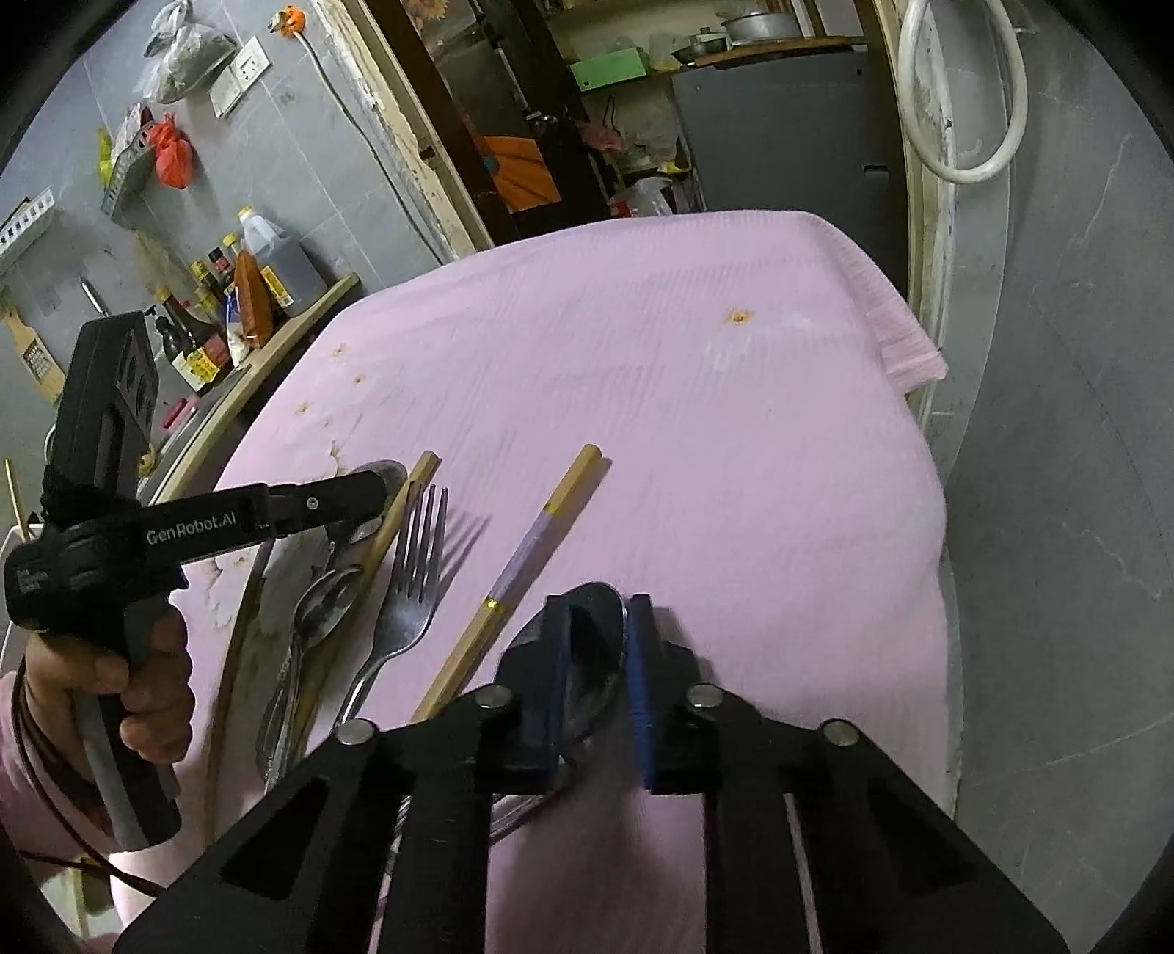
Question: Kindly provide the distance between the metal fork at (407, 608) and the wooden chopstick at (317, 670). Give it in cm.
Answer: 5.2

